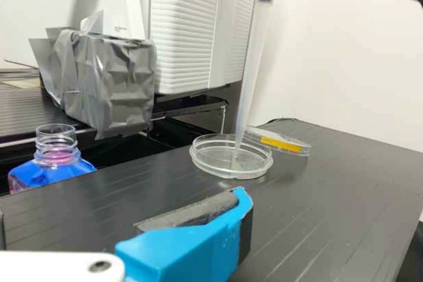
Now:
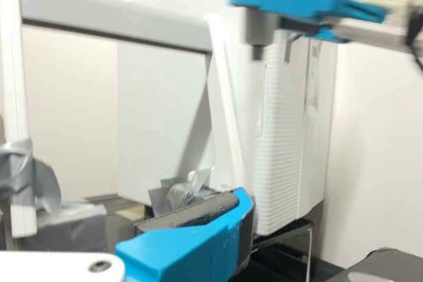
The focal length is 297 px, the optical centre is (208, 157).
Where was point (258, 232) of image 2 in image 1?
[160, 91]
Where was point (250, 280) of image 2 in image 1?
hidden
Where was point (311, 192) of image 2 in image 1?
[226, 65]
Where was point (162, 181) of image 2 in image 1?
[47, 29]
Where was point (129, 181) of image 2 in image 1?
[14, 39]
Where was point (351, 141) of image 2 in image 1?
[273, 13]
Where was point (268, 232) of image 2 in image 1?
[172, 91]
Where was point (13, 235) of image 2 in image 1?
out of view
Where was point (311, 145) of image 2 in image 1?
[229, 6]
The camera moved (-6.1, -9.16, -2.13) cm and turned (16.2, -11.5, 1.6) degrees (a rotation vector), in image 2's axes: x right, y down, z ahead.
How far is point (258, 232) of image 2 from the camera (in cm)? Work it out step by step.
Match in image 1: (160, 91)
Lens distortion: small
Without the rotation = (160, 91) rotated by (-16.2, 11.5, -1.6) degrees = (220, 177)
Parallax in y = 177 - 232 = -55 px
Pixels from centre = 177 - 157 = 20 px
Depth = (focal length · move down - pixels from centre · move ahead) / parallax = (297 · (-9.16) - 20 · (-2.13)) / (-55) = (-2720.52 - (-42.6)) / (-55) = -2677.92 / (-55) = 48.7 cm
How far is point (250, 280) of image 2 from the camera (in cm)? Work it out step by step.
Match in image 1: hidden, so can't triangulate
Depth by eye ≈ 75.2 cm
